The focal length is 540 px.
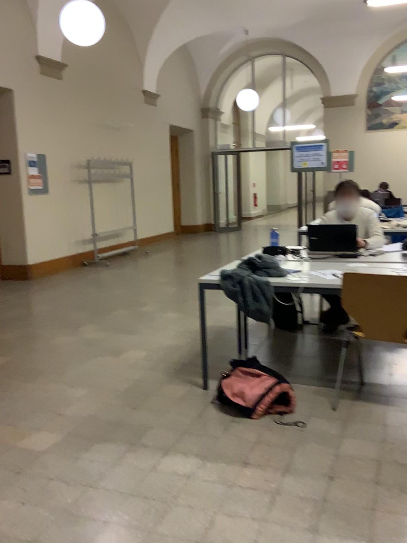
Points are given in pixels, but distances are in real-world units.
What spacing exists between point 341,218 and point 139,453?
2.65 metres

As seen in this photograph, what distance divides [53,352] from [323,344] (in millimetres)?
2136

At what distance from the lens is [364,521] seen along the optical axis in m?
2.10

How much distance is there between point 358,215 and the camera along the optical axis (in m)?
4.36

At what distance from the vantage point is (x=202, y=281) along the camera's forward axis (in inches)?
132

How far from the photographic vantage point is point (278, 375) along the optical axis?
11.0 ft

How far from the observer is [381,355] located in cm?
392

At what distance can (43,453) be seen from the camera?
2.69 m

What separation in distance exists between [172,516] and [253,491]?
37 centimetres

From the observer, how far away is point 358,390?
3.38 m

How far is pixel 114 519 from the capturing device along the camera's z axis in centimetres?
216

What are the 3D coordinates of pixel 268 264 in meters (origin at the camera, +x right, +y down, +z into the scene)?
(0.42, -0.05, 3.51)

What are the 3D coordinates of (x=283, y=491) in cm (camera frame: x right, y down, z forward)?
(34, 94, 232)

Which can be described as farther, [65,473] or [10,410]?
[10,410]

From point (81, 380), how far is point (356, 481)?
1984 mm

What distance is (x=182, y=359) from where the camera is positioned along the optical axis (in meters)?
4.03

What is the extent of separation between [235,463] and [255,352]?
170 cm

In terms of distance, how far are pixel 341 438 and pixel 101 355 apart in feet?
6.75

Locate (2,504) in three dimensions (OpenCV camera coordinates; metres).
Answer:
(-0.84, 0.97, 2.28)
